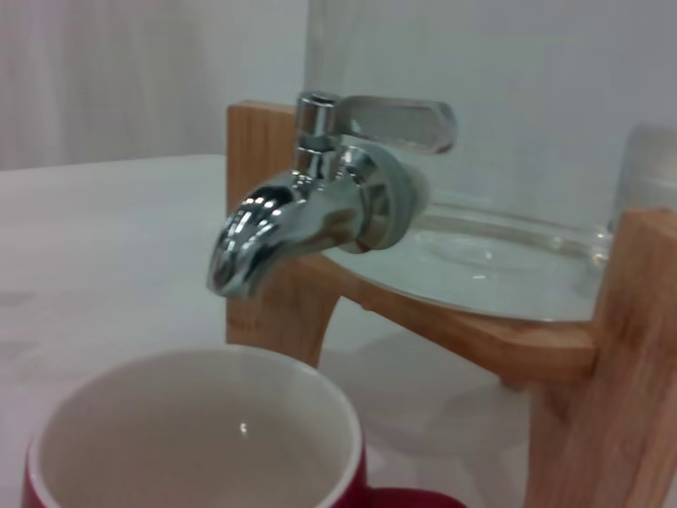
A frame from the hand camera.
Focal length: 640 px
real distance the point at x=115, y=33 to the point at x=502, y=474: 80.4 cm
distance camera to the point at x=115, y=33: 87.4 cm
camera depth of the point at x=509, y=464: 29.4 cm
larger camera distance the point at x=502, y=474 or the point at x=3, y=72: the point at x=3, y=72
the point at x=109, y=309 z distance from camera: 38.7 cm
